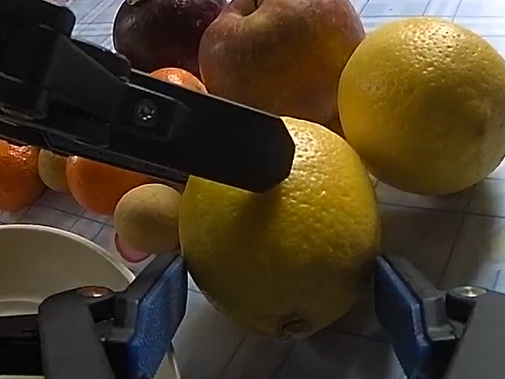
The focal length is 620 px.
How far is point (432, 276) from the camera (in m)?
0.181
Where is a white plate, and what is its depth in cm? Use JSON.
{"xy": [16, 265], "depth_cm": 21.3}
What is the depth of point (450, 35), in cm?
18.3
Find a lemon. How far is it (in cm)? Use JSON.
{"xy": [282, 258], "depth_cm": 13.4}
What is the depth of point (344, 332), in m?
0.176
